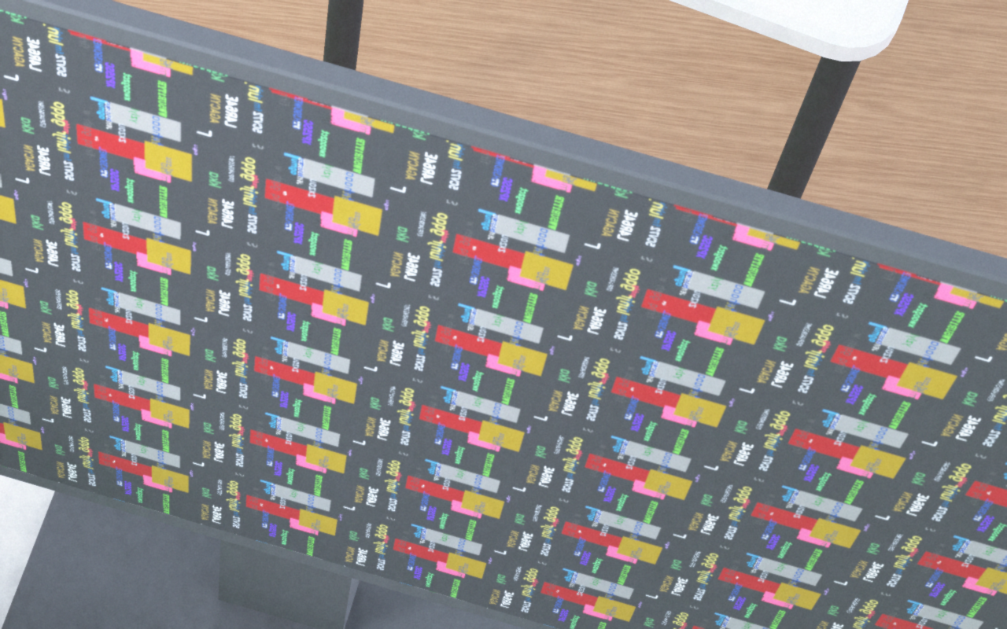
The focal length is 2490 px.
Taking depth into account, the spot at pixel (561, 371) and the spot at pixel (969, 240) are 153.1 centimetres apart.
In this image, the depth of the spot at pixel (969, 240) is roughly 225.7 centimetres.
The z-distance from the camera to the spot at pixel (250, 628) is 105.7 centimetres.
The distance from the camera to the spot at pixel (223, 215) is 75.3 centimetres.
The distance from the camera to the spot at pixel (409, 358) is 80.2 centimetres.
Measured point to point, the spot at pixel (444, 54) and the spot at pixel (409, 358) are 150.5 centimetres apart.
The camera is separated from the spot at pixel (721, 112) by 229.0 centimetres.
